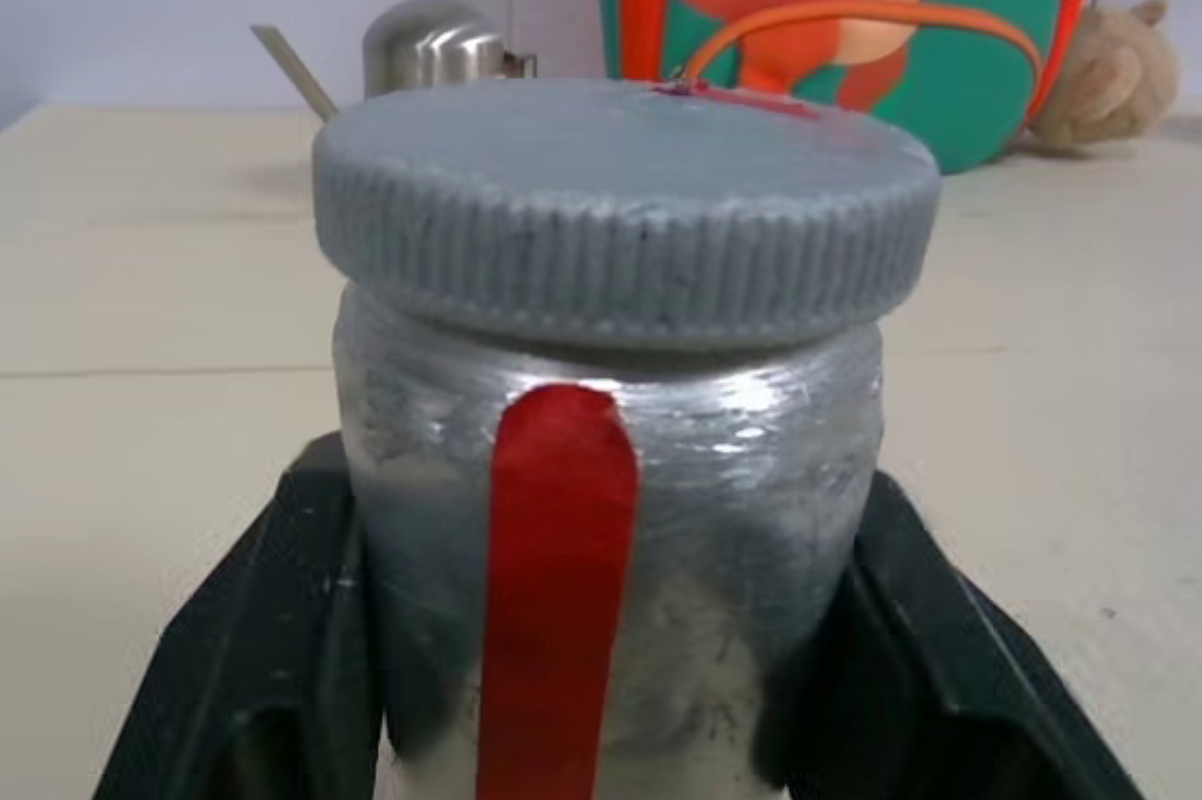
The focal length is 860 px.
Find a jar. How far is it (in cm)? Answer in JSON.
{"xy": [687, 255], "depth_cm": 5.3}
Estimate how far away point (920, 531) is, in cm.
7.0
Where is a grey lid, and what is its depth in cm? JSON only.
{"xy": [581, 211], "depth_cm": 5.3}
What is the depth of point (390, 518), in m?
0.06
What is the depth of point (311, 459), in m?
0.08
